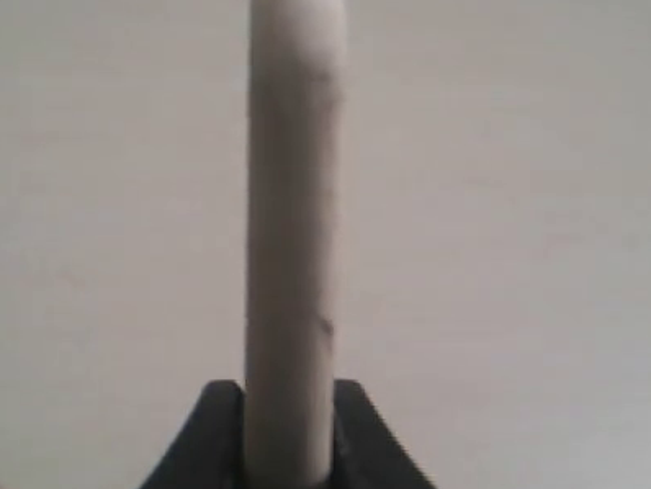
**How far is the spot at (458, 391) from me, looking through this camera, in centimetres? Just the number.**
30.0

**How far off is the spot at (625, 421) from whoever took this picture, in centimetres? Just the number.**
31.0

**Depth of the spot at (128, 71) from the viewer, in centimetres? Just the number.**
38.4

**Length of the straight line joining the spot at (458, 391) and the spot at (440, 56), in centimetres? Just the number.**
22.6

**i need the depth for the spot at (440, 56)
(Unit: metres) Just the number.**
0.459

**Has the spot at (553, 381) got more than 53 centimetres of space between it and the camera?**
No.

